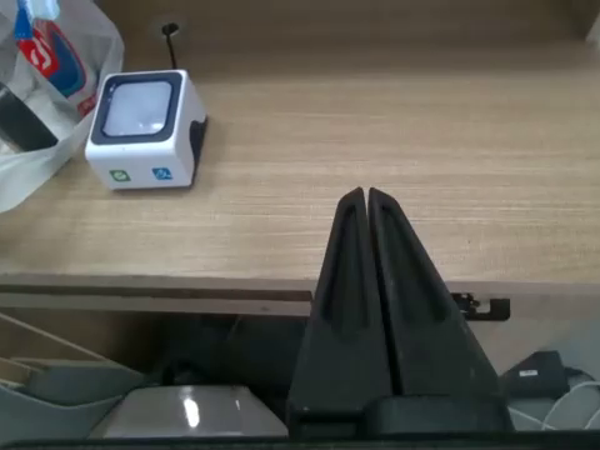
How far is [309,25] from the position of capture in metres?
0.554

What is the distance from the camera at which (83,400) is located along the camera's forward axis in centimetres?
101.4

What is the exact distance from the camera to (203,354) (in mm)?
1030

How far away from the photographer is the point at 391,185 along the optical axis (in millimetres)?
403

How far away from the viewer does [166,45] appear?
0.558 metres

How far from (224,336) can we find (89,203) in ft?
2.234

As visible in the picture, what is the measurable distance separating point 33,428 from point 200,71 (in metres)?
0.958

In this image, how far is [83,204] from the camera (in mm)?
436

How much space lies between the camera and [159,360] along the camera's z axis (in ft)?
3.431

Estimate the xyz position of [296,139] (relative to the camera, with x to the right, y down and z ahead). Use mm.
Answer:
(-3, -93, 447)

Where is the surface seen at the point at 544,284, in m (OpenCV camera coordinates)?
(0.221, 0.054, 0.354)

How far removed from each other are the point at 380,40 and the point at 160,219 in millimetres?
353

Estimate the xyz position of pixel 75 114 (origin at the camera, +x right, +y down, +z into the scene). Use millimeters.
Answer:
(-271, -135, 513)

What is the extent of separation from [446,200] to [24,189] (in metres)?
0.427

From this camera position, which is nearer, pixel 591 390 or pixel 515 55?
pixel 515 55

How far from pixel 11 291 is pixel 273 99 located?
37.1 cm

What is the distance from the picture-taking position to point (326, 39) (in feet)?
1.752

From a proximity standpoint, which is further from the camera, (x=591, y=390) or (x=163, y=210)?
(x=591, y=390)

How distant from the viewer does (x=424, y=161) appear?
41.6 cm

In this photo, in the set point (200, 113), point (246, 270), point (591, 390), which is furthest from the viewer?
point (591, 390)

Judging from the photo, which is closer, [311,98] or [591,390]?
[311,98]

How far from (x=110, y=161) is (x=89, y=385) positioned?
2.729 feet

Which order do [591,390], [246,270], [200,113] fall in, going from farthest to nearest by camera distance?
1. [591,390]
2. [200,113]
3. [246,270]
